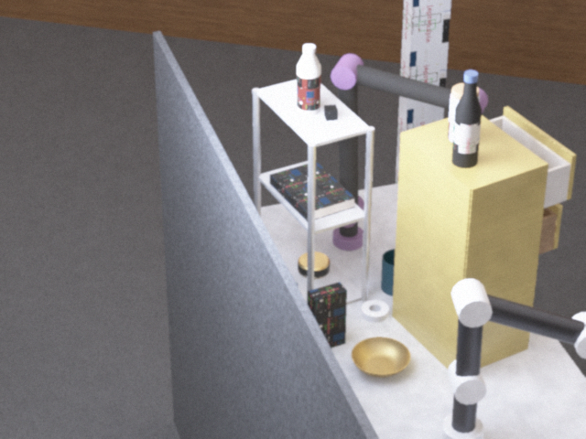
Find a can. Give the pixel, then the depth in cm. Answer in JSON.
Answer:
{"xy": [319, 267], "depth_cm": 407.9}

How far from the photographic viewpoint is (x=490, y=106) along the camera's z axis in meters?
6.35

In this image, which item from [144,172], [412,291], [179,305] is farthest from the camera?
[144,172]

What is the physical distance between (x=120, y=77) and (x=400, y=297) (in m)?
2.93

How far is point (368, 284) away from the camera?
13.154 feet

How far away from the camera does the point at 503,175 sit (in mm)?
3524

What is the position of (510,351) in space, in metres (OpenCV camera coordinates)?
(0.538, 0.327, 3.838)

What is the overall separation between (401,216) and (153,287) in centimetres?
171.8

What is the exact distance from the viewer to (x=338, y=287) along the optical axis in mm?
3799

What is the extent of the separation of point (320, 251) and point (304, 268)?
5.34 inches

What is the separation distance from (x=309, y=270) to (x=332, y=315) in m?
0.14

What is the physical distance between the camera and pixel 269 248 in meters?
3.20

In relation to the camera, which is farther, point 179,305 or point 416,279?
point 179,305

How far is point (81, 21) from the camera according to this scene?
691.9 cm

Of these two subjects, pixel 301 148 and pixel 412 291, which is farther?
pixel 301 148

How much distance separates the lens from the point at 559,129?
6.20 m

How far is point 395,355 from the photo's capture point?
12.571ft

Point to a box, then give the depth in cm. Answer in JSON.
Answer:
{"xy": [330, 312], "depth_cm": 380.4}

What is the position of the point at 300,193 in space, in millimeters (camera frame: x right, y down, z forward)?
(20, -66, 3922)
